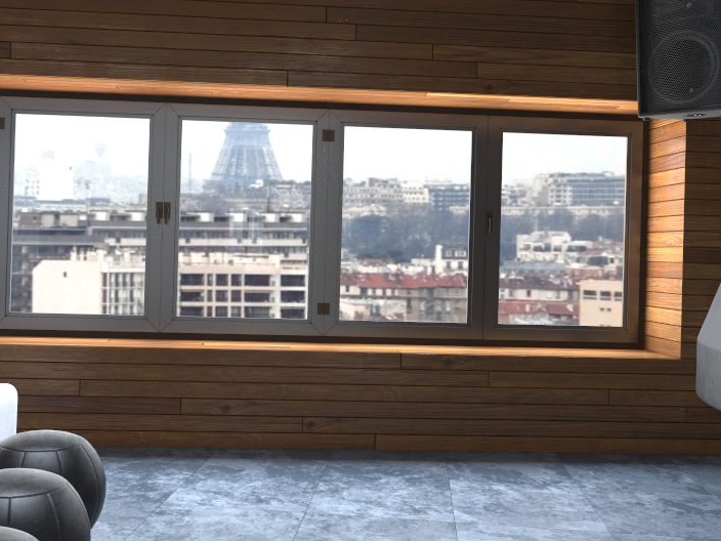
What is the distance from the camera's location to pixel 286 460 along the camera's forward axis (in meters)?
4.64

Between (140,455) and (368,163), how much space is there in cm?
213

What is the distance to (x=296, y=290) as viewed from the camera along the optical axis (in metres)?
5.37

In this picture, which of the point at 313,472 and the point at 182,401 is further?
the point at 182,401

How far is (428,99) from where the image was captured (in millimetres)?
5207

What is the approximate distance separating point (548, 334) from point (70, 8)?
332 centimetres

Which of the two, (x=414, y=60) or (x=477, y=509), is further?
(x=414, y=60)

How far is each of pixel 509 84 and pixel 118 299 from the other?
254cm

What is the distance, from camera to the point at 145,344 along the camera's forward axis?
4.92 m

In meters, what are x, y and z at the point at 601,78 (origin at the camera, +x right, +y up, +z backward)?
(1.33, 1.07, -5.11)

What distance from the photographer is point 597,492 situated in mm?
4273

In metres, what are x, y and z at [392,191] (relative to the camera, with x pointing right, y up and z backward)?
(0.19, 0.47, -5.44)

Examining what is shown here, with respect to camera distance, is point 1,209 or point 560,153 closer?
point 1,209

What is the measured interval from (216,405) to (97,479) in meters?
2.04

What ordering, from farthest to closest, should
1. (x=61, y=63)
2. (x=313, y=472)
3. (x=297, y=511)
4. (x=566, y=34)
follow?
1. (x=566, y=34)
2. (x=61, y=63)
3. (x=313, y=472)
4. (x=297, y=511)

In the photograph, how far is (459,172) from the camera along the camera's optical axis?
216 inches

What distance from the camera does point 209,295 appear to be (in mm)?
5303

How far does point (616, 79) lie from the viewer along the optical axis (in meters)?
5.12

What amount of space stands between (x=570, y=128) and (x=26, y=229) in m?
3.29

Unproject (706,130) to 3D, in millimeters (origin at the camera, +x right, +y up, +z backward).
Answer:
(1926, 783, -5193)

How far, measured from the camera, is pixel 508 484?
4.35 m

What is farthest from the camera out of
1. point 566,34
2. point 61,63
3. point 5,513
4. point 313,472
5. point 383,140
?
point 383,140

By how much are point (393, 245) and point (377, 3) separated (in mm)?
1407
